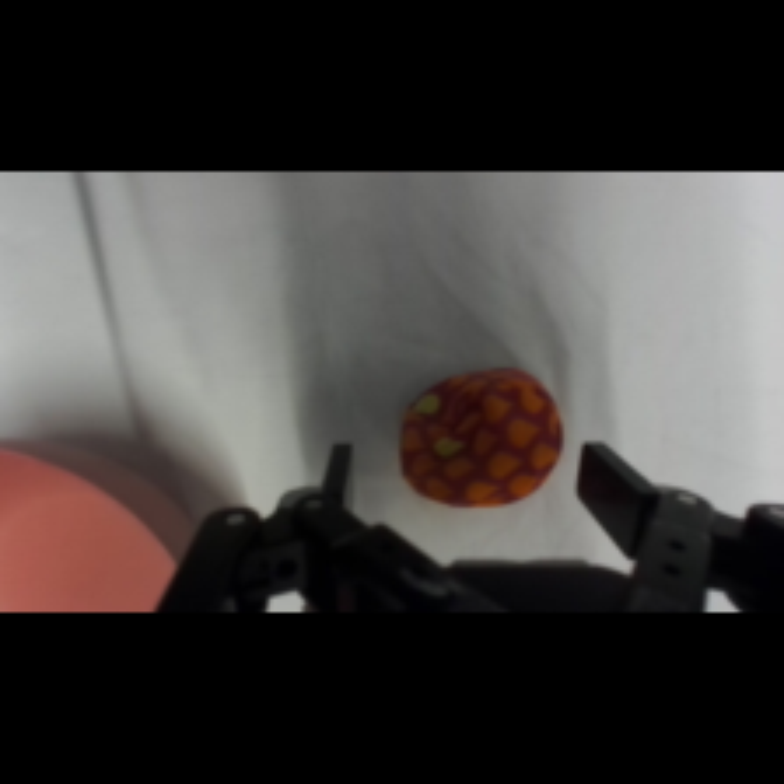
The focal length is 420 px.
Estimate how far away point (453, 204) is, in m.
0.20
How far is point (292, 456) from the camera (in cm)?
20.6
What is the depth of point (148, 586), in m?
0.21
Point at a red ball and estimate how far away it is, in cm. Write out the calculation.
Position in the image: (481, 435)
Opposite edges: (400, 437), (561, 437)
Size in the image = 561 - 400 = 161 px
True size ~ 6.4 cm
Depth = focal length * true size / size in the image = 420 * 6.4 / 161 = 16.7 cm
